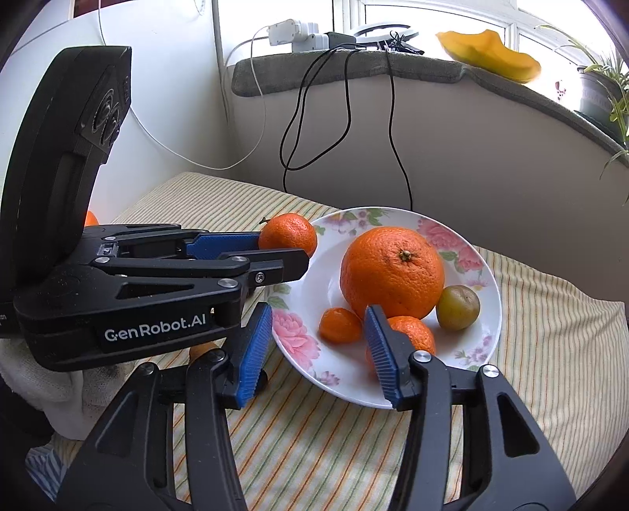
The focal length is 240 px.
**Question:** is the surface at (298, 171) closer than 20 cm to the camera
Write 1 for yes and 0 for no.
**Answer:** 0

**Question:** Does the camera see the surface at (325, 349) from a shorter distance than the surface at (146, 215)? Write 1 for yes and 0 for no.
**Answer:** 1

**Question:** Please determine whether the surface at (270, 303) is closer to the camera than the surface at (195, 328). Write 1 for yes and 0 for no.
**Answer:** 0

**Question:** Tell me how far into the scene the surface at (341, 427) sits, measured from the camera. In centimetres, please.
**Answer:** 12.1 cm.

